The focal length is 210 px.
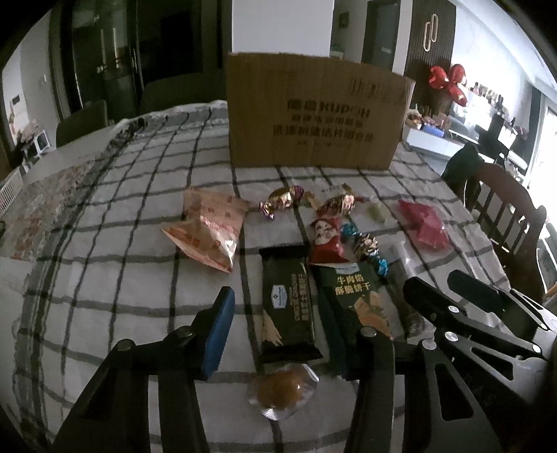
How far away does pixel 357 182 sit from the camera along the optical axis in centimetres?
26.5

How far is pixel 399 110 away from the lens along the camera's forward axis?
0.207 metres

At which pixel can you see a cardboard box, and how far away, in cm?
(315, 112), 21.7 cm

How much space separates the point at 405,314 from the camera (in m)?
0.143

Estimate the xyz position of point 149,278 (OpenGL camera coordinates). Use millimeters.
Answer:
(-112, -37, -163)

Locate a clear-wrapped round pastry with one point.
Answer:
(282,387)

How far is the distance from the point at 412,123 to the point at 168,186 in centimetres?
232.3

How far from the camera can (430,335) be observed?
0.427 feet

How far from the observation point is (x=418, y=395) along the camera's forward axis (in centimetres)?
4.3

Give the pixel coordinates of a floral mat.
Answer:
(45,216)

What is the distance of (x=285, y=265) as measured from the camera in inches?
6.63

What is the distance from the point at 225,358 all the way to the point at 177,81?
2.641 ft

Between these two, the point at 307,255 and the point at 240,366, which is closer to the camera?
the point at 240,366

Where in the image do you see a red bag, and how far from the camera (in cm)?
[423, 223], 19.0 cm

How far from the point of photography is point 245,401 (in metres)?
0.108

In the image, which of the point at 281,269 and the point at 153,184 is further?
the point at 153,184

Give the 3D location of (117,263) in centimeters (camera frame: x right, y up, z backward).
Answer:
(-15.8, -2.6, -17.0)

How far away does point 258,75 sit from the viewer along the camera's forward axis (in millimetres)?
179

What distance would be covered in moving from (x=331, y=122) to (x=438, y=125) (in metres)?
2.547

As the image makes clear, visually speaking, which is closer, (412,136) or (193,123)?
(193,123)

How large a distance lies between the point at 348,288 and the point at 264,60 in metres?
0.230

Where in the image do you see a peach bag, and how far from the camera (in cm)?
[209,230], 16.3 cm
